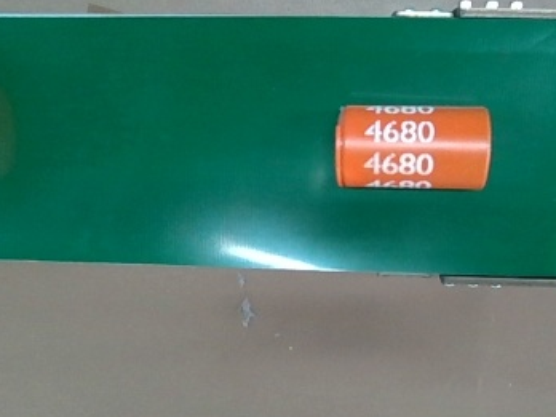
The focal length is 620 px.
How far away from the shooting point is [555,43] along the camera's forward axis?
33.1 centimetres

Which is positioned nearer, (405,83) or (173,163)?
(405,83)

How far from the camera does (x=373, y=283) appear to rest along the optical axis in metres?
0.448

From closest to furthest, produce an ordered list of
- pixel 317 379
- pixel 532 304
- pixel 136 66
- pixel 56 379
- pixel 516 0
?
pixel 136 66, pixel 516 0, pixel 532 304, pixel 317 379, pixel 56 379

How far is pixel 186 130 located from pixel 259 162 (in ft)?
0.152

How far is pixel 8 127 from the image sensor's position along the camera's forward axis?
383mm

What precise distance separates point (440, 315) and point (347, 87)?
19.4cm

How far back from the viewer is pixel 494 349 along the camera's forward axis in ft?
1.464

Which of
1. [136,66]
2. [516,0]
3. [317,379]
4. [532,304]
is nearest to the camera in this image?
[136,66]

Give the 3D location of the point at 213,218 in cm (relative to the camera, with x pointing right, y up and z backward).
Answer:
(-3.8, -0.6, -37.6)

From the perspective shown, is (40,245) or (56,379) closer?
(40,245)

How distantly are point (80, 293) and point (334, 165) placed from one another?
0.238 meters

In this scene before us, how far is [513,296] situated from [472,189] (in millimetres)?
132

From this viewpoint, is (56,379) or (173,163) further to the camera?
(56,379)

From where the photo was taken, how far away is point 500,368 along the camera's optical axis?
17.67 inches

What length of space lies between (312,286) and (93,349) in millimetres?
180

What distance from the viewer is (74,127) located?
0.377 m

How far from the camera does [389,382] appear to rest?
46.5 cm

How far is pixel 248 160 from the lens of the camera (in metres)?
0.366

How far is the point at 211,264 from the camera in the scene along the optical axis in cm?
38.1

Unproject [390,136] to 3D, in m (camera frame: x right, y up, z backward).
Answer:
(0.062, 0.039, -0.333)

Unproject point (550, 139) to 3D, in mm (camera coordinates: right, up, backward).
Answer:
(157, 40, -342)

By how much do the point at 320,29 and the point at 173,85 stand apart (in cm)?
9.0
